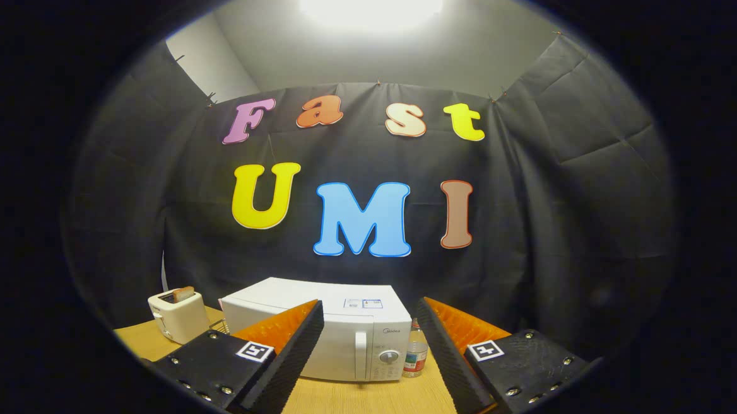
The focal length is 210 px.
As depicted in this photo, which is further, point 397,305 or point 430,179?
point 430,179

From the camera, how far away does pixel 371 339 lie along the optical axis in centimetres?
31.1

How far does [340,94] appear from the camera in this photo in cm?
89.3

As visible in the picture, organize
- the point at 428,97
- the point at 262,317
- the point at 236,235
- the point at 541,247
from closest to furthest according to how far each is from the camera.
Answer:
the point at 262,317 < the point at 541,247 < the point at 236,235 < the point at 428,97

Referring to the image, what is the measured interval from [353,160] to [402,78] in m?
1.491

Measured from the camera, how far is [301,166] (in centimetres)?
80.1

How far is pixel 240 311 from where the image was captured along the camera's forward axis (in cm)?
31.2

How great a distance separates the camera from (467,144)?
81.8 cm

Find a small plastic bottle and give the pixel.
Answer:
[415, 355]

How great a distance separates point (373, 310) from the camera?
36.7cm

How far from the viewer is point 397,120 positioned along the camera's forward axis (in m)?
0.842

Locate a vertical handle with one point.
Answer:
[360, 355]

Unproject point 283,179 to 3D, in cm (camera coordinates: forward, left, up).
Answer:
(78.1, 34.5, 13.3)

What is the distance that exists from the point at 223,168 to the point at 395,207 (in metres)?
0.808

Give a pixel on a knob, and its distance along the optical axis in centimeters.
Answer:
[387, 358], 29.9 centimeters

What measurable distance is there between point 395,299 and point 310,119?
0.897 metres

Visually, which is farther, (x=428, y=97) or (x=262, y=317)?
(x=428, y=97)

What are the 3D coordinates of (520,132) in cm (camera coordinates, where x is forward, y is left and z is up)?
(70.6, -70.2, 42.0)

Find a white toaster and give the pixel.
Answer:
(177, 314)

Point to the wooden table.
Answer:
[355,407]

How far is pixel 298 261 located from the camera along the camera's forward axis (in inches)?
28.01

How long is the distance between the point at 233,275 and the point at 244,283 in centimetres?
6.5
